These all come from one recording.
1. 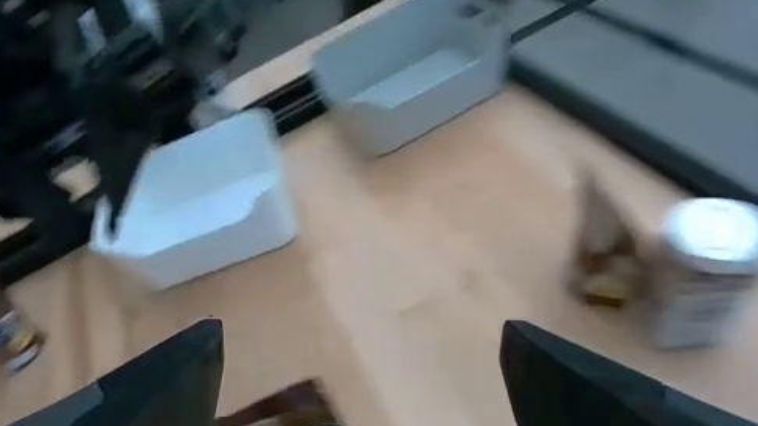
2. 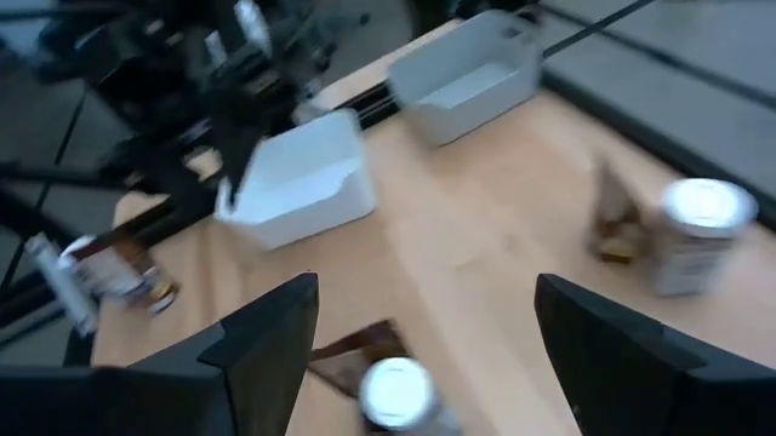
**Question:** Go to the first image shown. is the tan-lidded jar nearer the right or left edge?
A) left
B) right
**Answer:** B

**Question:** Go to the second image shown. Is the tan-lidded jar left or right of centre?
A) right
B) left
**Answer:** A

